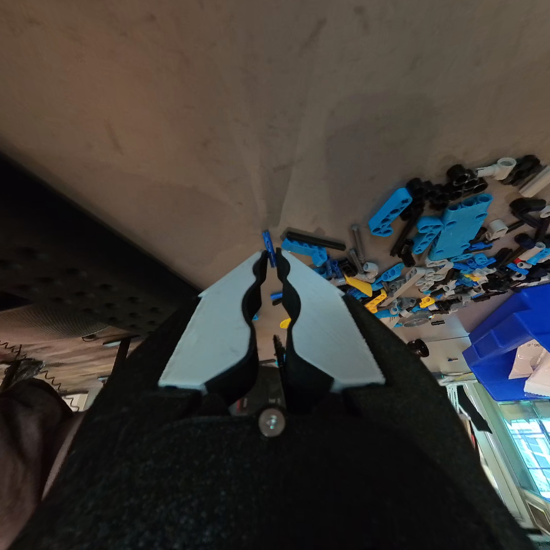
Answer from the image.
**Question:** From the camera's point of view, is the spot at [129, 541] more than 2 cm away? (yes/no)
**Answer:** yes

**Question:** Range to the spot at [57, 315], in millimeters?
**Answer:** 236 mm

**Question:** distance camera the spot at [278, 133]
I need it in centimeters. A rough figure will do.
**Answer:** 10 cm

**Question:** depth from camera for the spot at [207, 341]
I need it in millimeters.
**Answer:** 75 mm

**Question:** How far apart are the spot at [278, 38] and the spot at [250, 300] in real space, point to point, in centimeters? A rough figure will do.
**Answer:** 9 cm

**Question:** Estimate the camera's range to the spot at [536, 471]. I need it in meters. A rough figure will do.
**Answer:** 4.12 m

